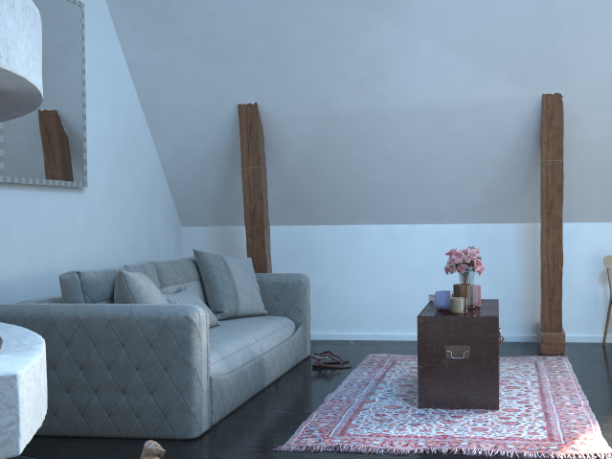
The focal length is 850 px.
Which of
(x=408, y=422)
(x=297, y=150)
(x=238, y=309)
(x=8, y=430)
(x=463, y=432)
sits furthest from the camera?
(x=297, y=150)

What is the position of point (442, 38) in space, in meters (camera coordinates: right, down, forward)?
(0.93, -1.30, 5.73)

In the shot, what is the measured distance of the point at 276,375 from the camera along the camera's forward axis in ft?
17.4

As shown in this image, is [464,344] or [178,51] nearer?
[464,344]

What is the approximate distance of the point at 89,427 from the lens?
4043mm

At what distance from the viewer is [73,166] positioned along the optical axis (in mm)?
5465

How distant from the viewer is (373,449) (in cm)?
367

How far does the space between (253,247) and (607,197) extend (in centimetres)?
275

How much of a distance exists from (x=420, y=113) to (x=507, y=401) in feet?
7.93

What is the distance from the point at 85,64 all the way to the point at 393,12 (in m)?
2.05

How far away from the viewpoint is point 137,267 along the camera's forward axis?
4997mm

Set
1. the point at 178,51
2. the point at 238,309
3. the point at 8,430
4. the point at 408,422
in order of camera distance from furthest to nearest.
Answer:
the point at 178,51 → the point at 238,309 → the point at 408,422 → the point at 8,430

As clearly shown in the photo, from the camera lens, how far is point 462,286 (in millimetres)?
4732

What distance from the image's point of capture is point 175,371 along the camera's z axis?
12.9 ft

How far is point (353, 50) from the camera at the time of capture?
5.90 metres

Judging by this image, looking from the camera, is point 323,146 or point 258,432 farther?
point 323,146

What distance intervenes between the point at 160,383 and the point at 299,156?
119 inches

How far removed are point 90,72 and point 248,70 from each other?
3.58ft

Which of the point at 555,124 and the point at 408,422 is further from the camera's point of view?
the point at 555,124

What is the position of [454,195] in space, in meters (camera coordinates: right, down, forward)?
(1.17, -0.27, 6.61)

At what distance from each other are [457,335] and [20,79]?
2828mm

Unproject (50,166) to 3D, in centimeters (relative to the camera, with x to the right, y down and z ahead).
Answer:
(-151, -38, 520)

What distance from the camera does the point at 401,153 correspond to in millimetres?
6425
